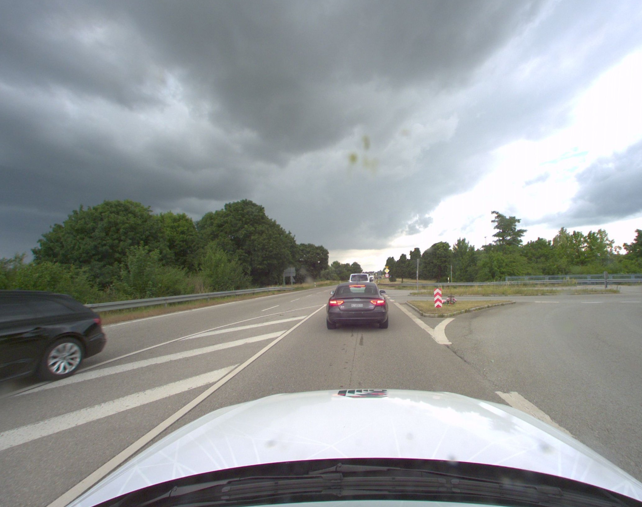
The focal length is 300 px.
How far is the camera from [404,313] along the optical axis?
39.0ft

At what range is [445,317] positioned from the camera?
10.4 m

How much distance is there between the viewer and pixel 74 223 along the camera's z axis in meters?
31.1

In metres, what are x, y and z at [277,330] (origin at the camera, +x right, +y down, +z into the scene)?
(-1.25, 2.26, 8.99)

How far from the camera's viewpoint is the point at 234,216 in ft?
132

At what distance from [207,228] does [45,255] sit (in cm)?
1684

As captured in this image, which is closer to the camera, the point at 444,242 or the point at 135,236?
the point at 135,236

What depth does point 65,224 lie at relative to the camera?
1303 inches

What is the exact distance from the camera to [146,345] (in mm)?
7571

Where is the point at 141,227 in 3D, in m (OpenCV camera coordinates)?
(-18.05, -2.48, 33.63)

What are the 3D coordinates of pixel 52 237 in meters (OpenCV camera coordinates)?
(-23.52, -1.27, 30.15)

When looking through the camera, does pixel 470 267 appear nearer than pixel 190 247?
Yes

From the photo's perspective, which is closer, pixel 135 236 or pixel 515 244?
pixel 135 236

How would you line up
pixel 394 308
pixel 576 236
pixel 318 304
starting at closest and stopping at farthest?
pixel 394 308, pixel 318 304, pixel 576 236

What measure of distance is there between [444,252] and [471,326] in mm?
56415

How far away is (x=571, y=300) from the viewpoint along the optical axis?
16.5 metres

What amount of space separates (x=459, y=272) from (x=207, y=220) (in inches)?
1608

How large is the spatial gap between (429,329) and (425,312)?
313cm

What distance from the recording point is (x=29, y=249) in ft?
99.7

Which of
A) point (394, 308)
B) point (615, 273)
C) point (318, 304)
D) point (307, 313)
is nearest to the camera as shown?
point (307, 313)

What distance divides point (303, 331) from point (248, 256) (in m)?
30.6

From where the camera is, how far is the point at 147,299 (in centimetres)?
1448

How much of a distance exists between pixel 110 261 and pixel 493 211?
44.3 m
